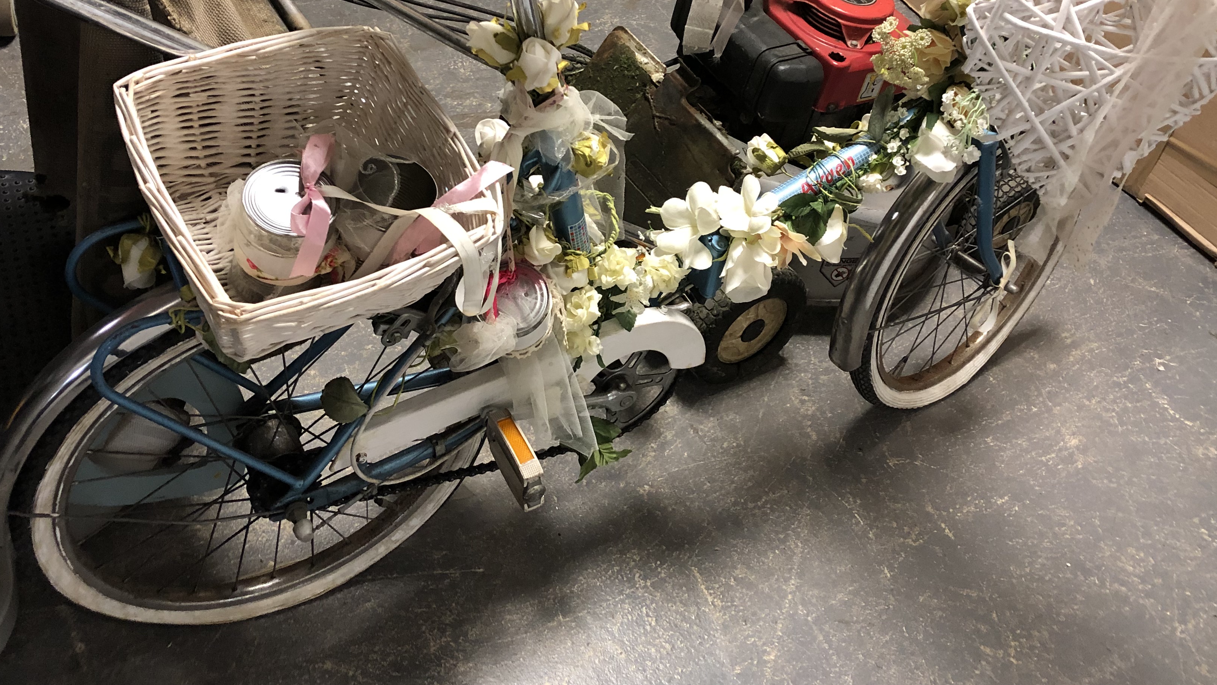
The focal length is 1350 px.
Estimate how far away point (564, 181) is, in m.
1.33
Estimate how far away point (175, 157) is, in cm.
128.0
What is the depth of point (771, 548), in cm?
172.5
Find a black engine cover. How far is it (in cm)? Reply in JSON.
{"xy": [761, 61], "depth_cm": 185.0}
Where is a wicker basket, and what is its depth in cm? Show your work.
Location: (265, 126)
Opposite edges: (116, 114), (501, 223)
Apparent size = √((501 − 116)² + (223 − 114)²) = 400 px
Actual size ≈ 38.1 cm
Depth = focal length × actual size / apparent size = 1350 × 38.1 / 400 = 128.6 cm
